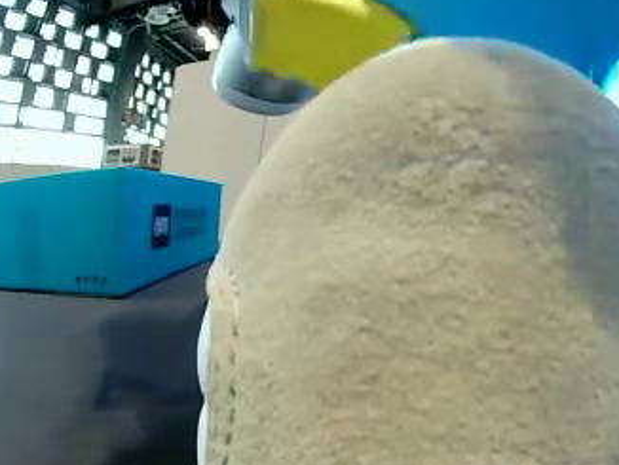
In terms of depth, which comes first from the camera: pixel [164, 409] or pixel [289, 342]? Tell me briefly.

Closer: pixel [289, 342]

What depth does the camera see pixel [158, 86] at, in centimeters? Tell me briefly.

584.8cm.

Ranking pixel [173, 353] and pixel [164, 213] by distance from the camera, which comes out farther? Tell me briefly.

Pixel [164, 213] is further away.

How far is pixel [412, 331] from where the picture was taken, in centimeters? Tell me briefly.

Depth: 4.2cm.

